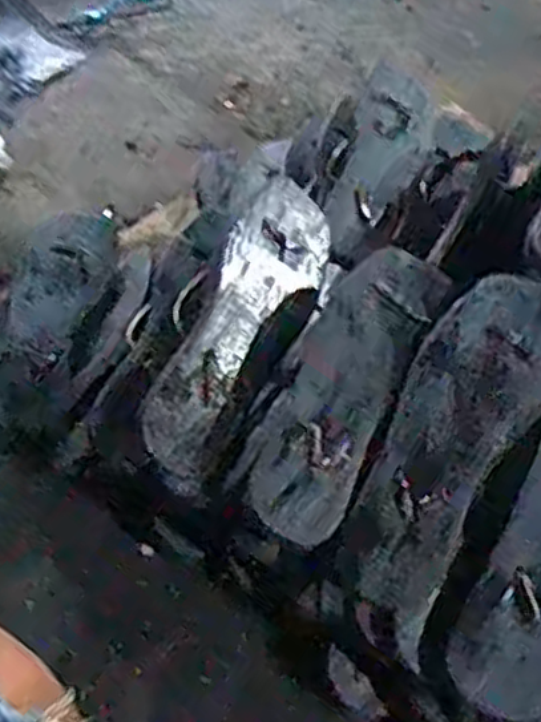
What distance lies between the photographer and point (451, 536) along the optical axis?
0.605 m

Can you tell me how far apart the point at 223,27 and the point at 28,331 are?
75.9cm

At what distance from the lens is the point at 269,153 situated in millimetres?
1090

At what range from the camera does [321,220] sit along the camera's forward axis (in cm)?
75.5

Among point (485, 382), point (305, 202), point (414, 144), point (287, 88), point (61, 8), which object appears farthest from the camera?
point (61, 8)

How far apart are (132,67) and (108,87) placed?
0.072 metres

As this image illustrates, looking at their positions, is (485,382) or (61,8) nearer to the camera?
(485,382)

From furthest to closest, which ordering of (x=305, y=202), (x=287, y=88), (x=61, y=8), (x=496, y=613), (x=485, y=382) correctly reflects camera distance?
(x=61, y=8), (x=287, y=88), (x=305, y=202), (x=485, y=382), (x=496, y=613)

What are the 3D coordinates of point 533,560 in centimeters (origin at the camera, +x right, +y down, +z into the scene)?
(16.7, 12.6, 58.4)

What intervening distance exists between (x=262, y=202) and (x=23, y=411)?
1.074 ft

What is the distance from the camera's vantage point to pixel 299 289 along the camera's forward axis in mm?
722

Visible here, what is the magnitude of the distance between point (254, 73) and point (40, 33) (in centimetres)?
36.3

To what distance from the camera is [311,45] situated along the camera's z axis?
1.363 metres

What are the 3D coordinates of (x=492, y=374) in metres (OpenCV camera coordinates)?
(0.158, 0.009, 0.649)

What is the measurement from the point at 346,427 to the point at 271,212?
19.7 cm

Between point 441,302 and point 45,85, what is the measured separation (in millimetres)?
859

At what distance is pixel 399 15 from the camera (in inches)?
55.25

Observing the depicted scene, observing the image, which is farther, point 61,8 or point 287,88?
point 61,8

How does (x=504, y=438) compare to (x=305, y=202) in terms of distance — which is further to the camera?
(x=305, y=202)

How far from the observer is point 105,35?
1.419 metres

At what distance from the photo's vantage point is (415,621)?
60.6cm

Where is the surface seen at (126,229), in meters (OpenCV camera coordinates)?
(-0.171, -0.157, 1.063)

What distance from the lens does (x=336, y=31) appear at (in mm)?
1381
